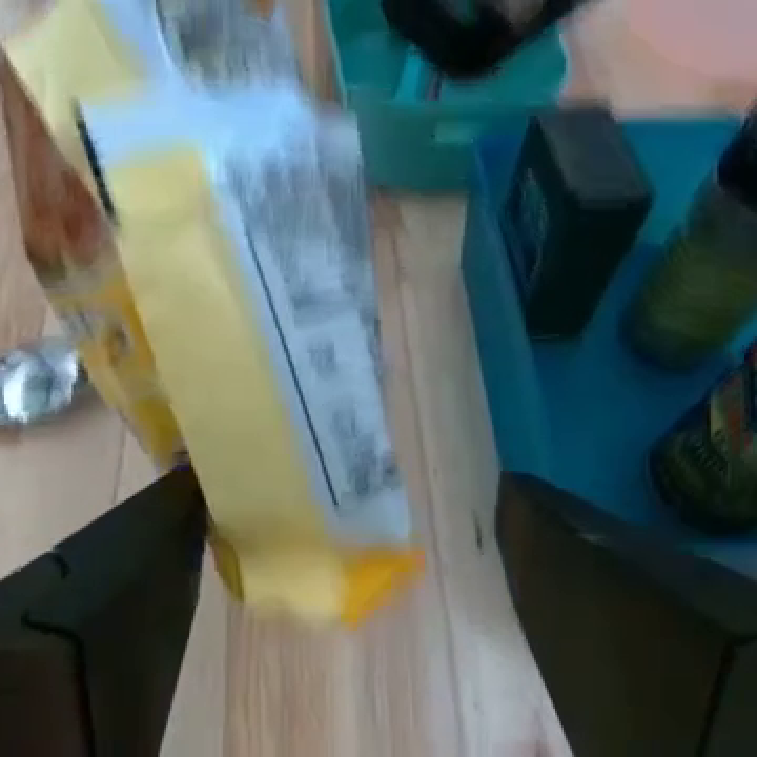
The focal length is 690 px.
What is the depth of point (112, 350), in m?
0.101
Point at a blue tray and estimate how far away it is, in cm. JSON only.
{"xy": [581, 400], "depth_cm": 28.7}
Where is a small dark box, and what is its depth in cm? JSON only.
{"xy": [581, 192], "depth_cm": 23.3}
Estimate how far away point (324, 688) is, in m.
0.229
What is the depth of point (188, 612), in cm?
9.6
